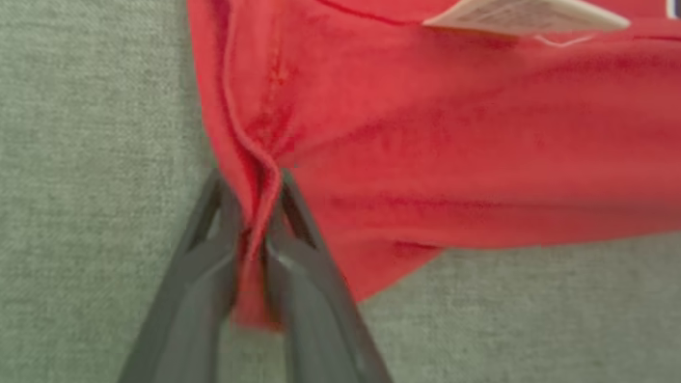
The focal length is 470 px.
depth of the point at (660,126)
[A] 14.9cm
[B] 24.6cm
[C] 40.6cm
Answer: [A] 14.9cm
If you measured straight from the point at (660,126) to the point at (504,106) with a ruler, what would you get?
[A] 4.9cm
[B] 8.5cm
Answer: [A] 4.9cm
What's the depth to the point at (504,106)?
[A] 13.2cm
[B] 9.3cm
Answer: [A] 13.2cm
How far do you reckon the point at (359,150) is from the point at (227,142)?
[A] 27.6cm
[B] 3.3cm
[C] 13.6cm
[D] 6.7cm
Answer: [B] 3.3cm
Which is closer: the point at (227,142), the point at (511,362)?
[A] the point at (511,362)
[B] the point at (227,142)
Answer: [B] the point at (227,142)
How far away from the viewer does the point at (359,150) sit?
[A] 5.7cm
[B] 2.9cm
[C] 11.5cm
[D] 1.4cm
Answer: [C] 11.5cm
Report the depth value at the point at (407,308).
[A] 8.0cm
[B] 11.4cm
Answer: [B] 11.4cm
Give the depth of the point at (350,265) relative to the camera.
[A] 5.6cm
[B] 11.0cm
Answer: [B] 11.0cm
